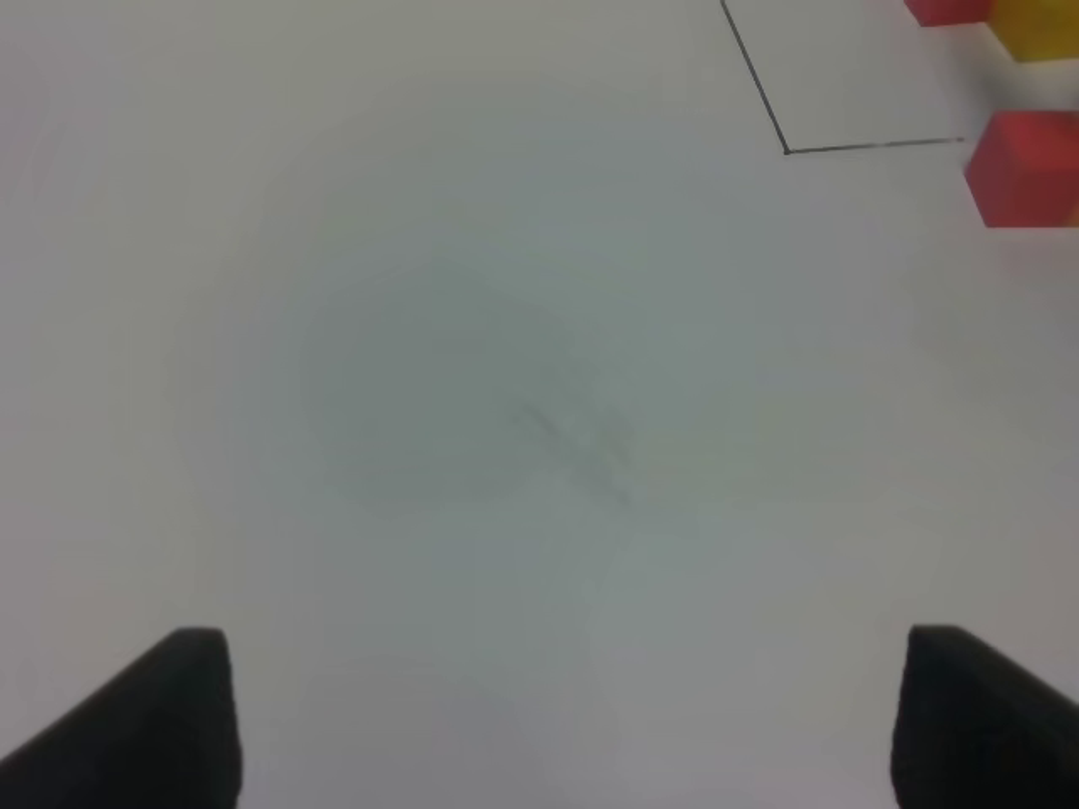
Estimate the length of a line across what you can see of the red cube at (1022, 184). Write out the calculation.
Real span ~ 5.6 cm
Edges: (1022, 112), (1022, 226)
Apparent span = 226 - 112 = 114 px
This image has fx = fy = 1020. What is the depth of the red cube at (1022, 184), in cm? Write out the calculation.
Depth = focal length * real span / apparent span = 1020 * 5.6 / 114 = 50.1 cm
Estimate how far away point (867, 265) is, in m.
0.494
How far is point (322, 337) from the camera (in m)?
0.439
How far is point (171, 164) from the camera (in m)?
0.490
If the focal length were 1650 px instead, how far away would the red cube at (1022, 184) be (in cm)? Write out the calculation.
Depth = focal length * real span / apparent span = 1650 * 5.6 / 114 = 81.1 cm
